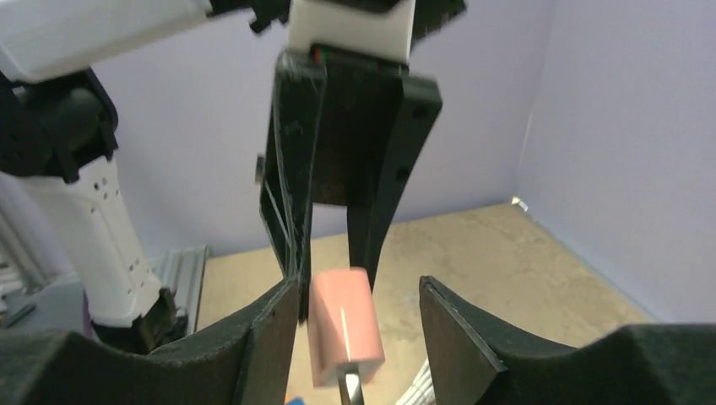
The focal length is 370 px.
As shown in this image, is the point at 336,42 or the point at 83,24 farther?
the point at 83,24

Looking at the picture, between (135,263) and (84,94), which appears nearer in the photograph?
(84,94)

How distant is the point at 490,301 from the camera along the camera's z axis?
2.063ft

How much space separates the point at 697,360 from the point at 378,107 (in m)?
0.159

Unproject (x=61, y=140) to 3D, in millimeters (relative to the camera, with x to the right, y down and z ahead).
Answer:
(-252, -56, 301)

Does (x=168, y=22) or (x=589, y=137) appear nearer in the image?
(x=168, y=22)

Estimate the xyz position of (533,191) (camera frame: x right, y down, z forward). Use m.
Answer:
(0.393, -0.038, 0.853)

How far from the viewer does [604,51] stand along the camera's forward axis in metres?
0.619

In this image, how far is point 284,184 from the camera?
17.0cm

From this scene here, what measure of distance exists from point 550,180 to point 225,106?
67.6cm

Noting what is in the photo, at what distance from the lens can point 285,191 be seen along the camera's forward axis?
171mm

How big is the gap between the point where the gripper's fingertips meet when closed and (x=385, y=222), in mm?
47

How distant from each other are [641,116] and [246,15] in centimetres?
64.6

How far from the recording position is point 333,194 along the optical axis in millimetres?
221

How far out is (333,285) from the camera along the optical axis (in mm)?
155

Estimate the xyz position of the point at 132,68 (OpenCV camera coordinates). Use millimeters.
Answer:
(-366, -219, 573)

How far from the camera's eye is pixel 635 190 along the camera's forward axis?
0.606 m

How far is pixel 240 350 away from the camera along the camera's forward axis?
2.33 inches

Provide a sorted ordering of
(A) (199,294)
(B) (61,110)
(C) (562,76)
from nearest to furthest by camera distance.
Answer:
1. (B) (61,110)
2. (A) (199,294)
3. (C) (562,76)

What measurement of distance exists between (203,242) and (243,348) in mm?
775

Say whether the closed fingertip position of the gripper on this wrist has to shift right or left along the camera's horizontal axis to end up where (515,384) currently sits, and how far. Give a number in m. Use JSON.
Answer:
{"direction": "right", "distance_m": 0.023}

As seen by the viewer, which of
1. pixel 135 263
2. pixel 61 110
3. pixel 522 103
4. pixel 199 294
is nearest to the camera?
pixel 61 110

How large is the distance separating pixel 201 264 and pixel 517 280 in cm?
60.7

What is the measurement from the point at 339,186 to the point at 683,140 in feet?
1.877

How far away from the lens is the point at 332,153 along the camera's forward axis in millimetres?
196

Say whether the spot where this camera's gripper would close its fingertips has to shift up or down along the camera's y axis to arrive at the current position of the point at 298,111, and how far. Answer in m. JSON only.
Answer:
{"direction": "up", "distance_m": 0.067}

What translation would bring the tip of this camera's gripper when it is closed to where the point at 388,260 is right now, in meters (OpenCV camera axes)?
(0.049, 0.078, 0.581)
